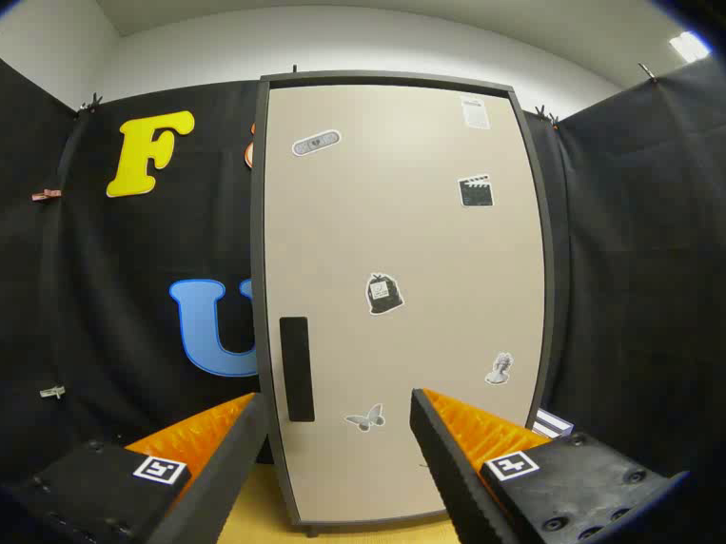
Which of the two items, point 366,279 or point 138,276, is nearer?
point 366,279

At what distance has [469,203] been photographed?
32.1cm

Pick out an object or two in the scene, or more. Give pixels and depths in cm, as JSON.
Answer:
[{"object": "tall beige shoe cabinet", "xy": [403, 289], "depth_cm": 31.9}, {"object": "black recessed handle", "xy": [296, 369], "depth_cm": 31.0}]

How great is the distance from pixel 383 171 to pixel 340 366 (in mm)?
240

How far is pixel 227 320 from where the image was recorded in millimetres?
723

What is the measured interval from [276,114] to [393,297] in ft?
0.86

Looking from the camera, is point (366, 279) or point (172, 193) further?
point (172, 193)

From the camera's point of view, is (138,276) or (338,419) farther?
(138,276)

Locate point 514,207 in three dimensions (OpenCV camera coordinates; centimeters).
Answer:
(17.7, -8.3, 32.5)

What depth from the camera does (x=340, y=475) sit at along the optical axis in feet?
1.04

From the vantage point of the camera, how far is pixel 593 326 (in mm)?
811

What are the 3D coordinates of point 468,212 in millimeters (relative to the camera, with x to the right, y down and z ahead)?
(116, -73, 322)

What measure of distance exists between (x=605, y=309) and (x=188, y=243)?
1.26 m

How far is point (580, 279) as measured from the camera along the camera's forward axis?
0.87 metres

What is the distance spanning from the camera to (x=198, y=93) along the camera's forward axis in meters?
0.70

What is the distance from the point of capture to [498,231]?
325mm

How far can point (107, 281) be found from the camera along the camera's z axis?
0.64 meters

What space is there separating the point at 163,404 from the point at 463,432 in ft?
2.90
